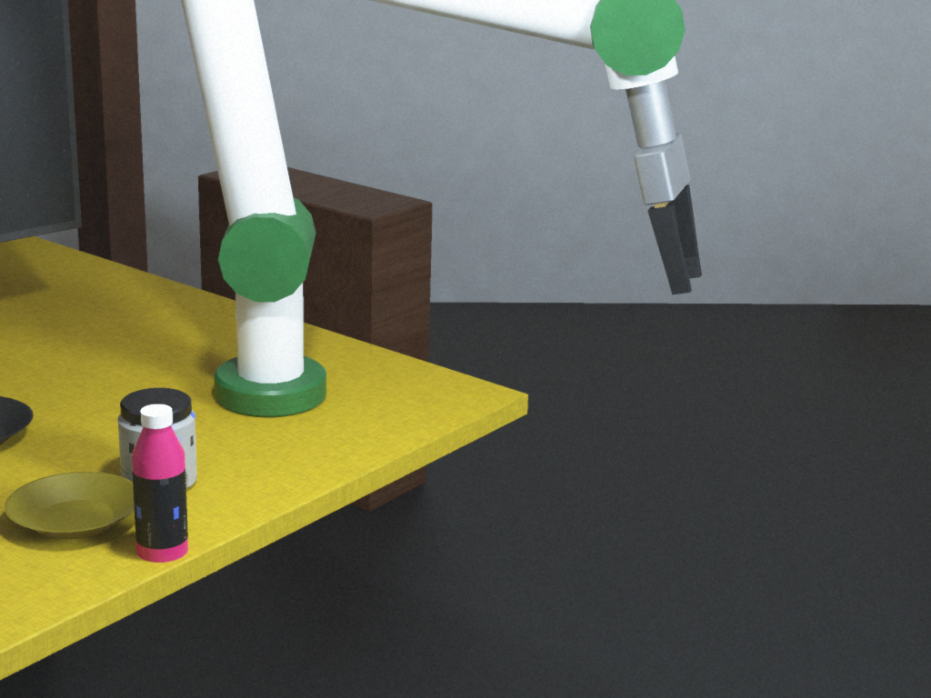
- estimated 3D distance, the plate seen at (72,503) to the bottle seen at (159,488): 0.18 m
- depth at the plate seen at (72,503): 1.63 m
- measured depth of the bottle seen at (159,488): 1.49 m
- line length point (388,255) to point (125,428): 1.58 m
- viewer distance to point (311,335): 2.13 m
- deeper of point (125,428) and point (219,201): Point (219,201)
